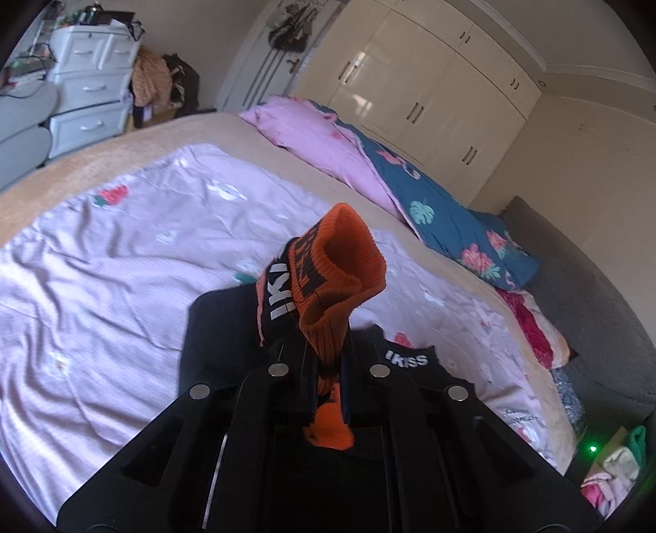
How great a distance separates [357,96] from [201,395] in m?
2.685

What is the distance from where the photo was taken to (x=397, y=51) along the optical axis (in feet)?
5.893

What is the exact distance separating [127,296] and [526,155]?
10.597 ft

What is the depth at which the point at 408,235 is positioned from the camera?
39.66 inches

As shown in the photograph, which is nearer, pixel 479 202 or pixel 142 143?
pixel 142 143

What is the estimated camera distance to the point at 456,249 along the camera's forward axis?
1.055m

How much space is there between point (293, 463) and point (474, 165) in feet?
10.238

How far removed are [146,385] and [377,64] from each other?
2769mm

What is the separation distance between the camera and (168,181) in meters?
0.422

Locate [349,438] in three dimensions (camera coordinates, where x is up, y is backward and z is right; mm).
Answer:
(-204, -238, 25)

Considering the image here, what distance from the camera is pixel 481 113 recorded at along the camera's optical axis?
2.062m

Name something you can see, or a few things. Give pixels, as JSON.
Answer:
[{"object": "grey headboard", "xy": [574, 287]}]

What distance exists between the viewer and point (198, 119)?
32.28 inches

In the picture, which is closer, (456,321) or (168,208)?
(168,208)

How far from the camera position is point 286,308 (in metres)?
0.102

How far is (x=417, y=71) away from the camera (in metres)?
1.901

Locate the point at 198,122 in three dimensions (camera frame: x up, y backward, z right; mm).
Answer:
(545, -791, -512)

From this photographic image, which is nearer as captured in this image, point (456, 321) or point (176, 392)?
point (176, 392)
